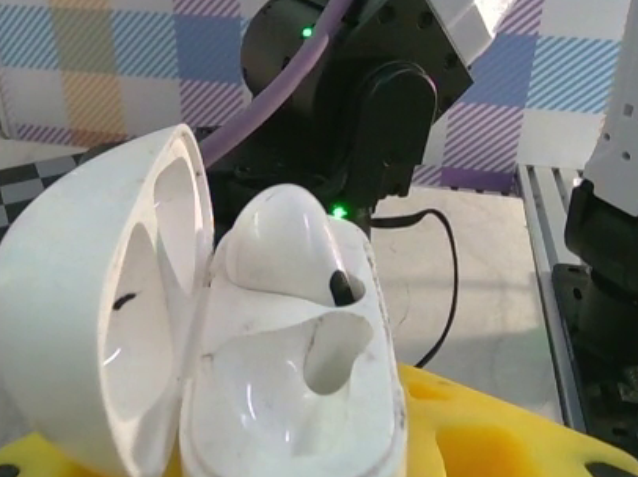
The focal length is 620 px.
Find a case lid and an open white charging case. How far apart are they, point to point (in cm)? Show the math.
Case lid: pixel (91, 291), depth ≈ 5.2 cm
Open white charging case: pixel (296, 415), depth ≈ 5.6 cm
Gap in the image plane ≈ 2.1 cm
Depth gap = 5.6 - 5.2 = 0.4 cm
Straight-line distance = sqrt(gap in the image plane^2 + depth gap^2) = sqrt(2.1^2 + 0.4^2) = 2.1 cm
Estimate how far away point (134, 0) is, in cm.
78.3
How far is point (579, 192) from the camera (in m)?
0.433
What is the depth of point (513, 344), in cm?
49.0
